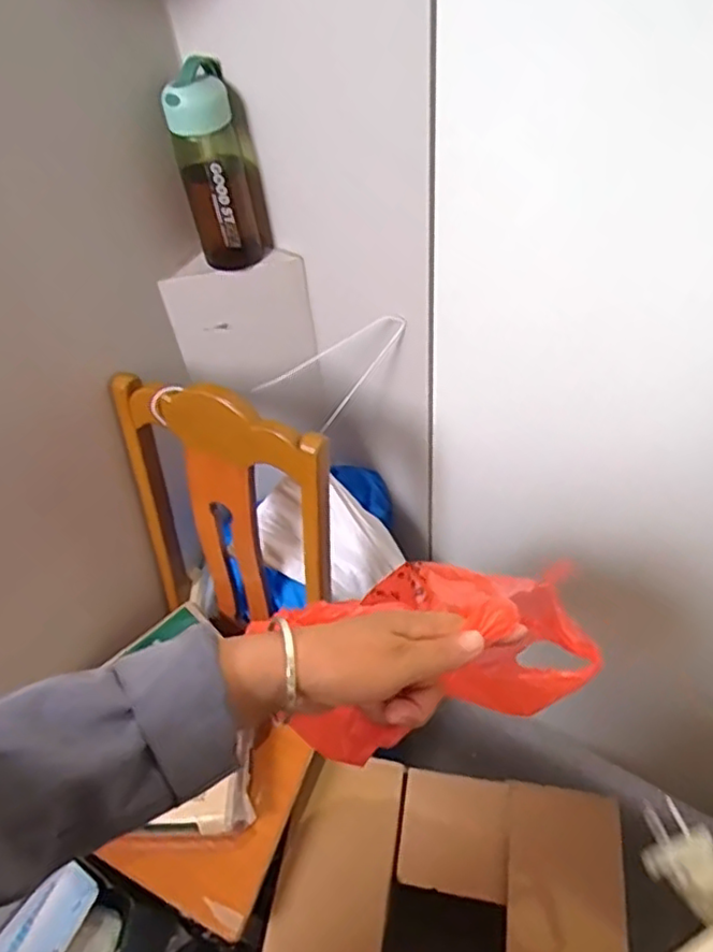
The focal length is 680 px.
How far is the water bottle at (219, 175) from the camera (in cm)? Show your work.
Edges: (186, 58), (240, 269)
True size ≈ 23.9 cm
Apparent size = √((240 - 186)² + (269 - 58)²) = 218 px
Depth = focal length × true size / apparent size = 680 × 23.9 / 218 = 74.6 cm
